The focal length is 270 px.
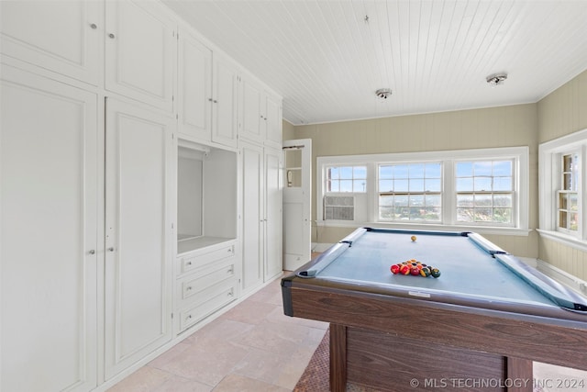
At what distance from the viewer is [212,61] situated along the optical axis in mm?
2635

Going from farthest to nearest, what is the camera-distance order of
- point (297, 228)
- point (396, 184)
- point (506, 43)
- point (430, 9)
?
point (396, 184)
point (297, 228)
point (506, 43)
point (430, 9)

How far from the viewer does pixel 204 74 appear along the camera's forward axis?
2535 millimetres

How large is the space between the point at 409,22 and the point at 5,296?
10.4 ft

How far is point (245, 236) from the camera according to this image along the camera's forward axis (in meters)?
3.19

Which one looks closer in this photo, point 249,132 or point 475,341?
point 475,341

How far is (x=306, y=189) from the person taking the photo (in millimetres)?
4004

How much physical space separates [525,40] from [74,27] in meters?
3.59

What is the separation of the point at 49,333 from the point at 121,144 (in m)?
1.13

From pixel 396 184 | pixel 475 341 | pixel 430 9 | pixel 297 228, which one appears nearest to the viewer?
pixel 475 341

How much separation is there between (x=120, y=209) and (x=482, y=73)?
401 centimetres

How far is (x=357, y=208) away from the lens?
17.2 feet

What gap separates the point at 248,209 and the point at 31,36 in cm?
225

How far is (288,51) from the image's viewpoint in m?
2.76

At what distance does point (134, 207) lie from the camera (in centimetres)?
188

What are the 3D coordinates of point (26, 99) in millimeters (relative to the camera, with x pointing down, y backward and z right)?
(-476, -1345, -1320)

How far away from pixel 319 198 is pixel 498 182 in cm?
304

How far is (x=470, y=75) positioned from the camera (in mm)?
3318

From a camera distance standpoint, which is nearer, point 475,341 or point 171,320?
point 475,341

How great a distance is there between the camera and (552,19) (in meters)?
2.25

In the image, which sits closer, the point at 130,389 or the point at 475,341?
the point at 475,341

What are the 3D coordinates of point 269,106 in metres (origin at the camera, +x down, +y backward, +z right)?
(-1.22, -3.73, -0.33)

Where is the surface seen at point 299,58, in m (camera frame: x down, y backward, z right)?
(-1.46, -2.90, 0.06)
